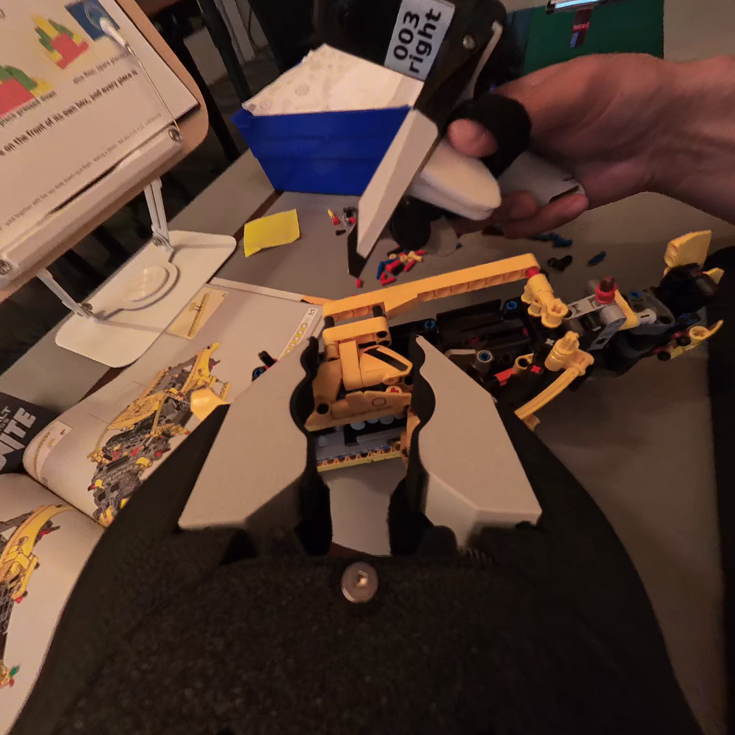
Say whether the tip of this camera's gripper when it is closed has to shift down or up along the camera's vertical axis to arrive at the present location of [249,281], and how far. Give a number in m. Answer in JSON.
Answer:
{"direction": "up", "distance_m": 0.091}

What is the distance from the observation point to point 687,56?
442mm

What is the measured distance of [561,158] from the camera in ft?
0.597

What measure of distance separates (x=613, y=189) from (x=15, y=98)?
0.438m

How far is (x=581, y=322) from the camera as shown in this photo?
138mm

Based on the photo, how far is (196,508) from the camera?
6.4 cm

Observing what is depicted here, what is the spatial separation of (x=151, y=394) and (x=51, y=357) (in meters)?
0.200

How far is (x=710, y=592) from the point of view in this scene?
0.515 feet

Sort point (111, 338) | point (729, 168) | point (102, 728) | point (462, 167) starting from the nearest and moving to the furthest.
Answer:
point (102, 728) < point (462, 167) < point (729, 168) < point (111, 338)

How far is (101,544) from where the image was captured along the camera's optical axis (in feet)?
0.192

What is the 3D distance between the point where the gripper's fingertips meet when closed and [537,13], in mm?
987

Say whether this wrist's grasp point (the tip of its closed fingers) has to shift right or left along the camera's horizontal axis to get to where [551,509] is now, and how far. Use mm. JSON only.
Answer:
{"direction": "right", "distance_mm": 38}

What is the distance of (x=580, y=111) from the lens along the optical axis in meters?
0.156

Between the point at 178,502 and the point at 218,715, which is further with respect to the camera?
the point at 178,502

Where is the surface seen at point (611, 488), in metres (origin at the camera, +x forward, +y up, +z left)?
(0.190, -0.074, -0.150)

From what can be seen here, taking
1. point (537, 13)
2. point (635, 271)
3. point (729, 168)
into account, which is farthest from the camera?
point (537, 13)

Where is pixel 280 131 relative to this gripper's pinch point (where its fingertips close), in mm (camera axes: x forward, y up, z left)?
(237, 284, 110)

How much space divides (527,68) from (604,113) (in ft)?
1.848

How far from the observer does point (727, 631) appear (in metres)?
0.147

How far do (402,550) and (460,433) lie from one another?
0.490ft

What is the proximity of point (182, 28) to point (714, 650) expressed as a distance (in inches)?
91.32

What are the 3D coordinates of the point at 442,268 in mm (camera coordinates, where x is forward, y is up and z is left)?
(320, 103, -78)

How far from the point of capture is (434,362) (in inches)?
4.43

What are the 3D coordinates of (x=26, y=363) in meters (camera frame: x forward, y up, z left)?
(0.383, 0.005, 0.424)

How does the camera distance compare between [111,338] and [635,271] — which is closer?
[635,271]

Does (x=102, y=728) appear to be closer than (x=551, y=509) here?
Yes

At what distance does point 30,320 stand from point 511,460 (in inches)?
99.64
